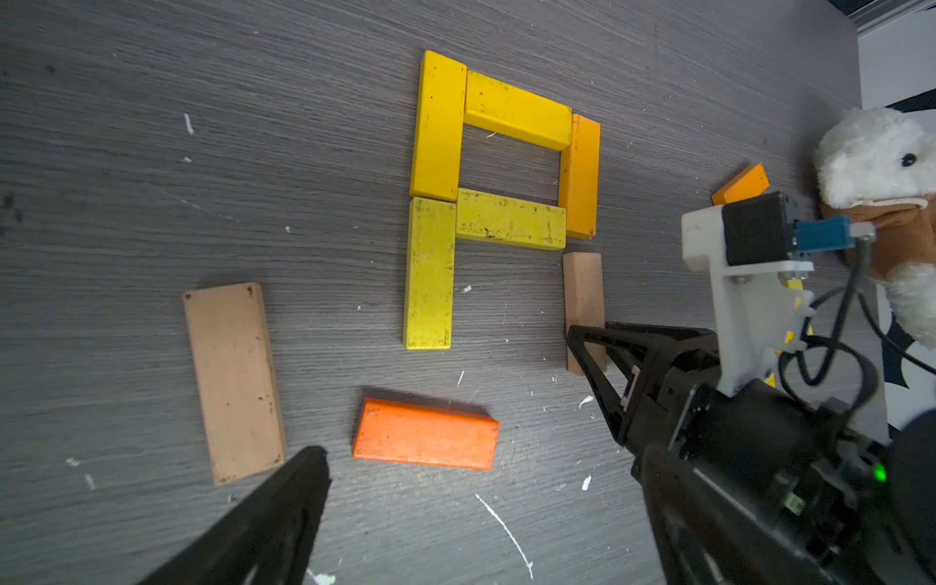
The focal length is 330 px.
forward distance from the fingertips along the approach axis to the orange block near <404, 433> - 7 cm.
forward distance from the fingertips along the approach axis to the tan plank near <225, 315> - 7 cm.
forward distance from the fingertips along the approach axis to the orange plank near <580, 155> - 21 cm.
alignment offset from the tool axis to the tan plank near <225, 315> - Left: 12 cm and up: 0 cm.
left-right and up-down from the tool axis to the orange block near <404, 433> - Left: 4 cm and down: 7 cm.
